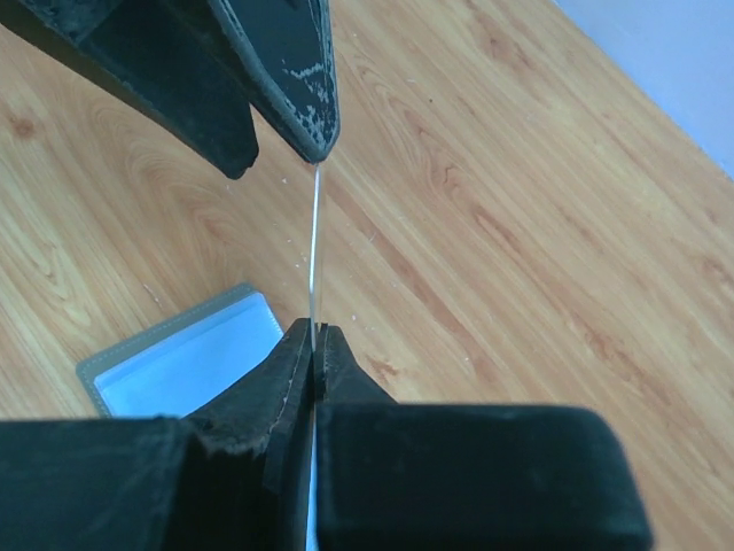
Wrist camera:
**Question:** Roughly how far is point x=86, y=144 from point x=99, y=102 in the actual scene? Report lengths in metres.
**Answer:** 0.035

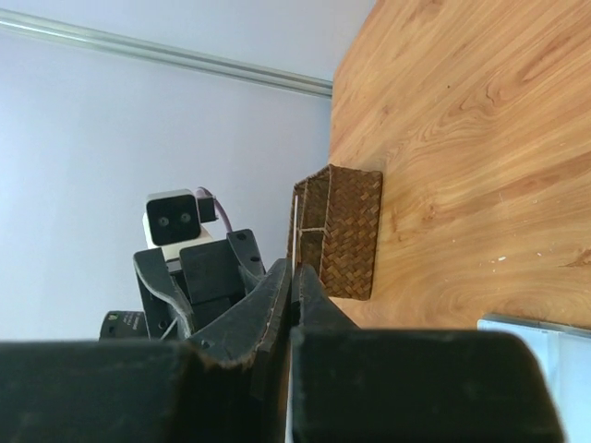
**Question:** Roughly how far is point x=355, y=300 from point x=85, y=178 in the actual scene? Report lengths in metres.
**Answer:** 0.591

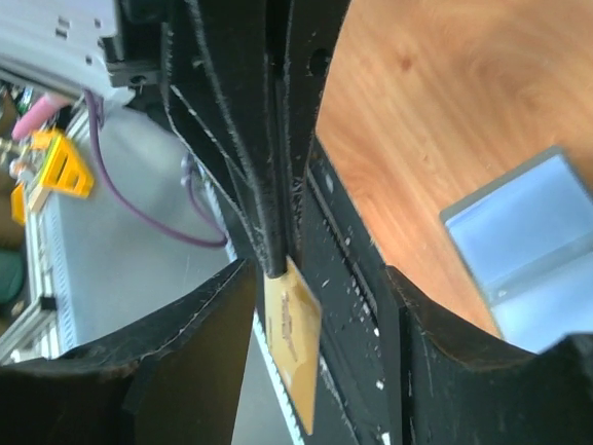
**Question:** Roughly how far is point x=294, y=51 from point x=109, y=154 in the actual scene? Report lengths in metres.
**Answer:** 0.688

